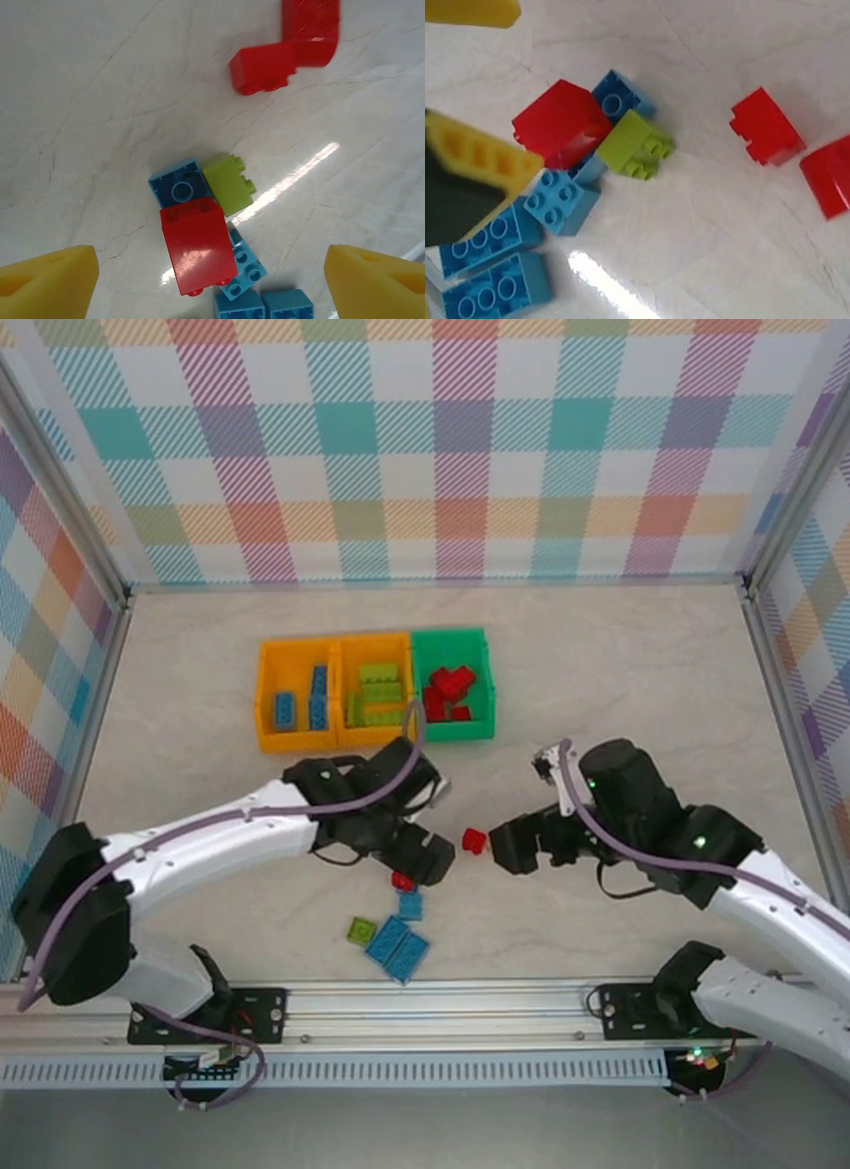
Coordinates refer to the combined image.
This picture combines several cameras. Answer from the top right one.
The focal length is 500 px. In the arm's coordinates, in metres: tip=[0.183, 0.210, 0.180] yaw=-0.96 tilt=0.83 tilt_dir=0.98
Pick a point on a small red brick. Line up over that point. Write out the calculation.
Small red brick: at (765, 124)
Spot straight below the gripper: (800, 274)
Error right in the picture ≈ -0.006 m
Error up in the picture ≈ 0.070 m
Picture right, in the arm's axes = (cos(yaw), sin(yaw)) = (cos(-0.96), sin(-0.96)) = (0.574, -0.819)
Picture up, in the arm's axes = (-sin(yaw), cos(yaw)) = (0.819, 0.574)
Move = error right × picture right + error up × picture up = -0.006 × (0.574, -0.819) + 0.070 × (0.819, 0.574) = (0.054, 0.045) m
Goal = tip + move = (0.183, 0.210) + (0.054, 0.045) = (0.237, 0.255) m
Length of the move = √(0.054² + 0.045²) = 0.070 m
Lined up before the move (within 0.02 m)? 0.070 ≥ 0.02, so no
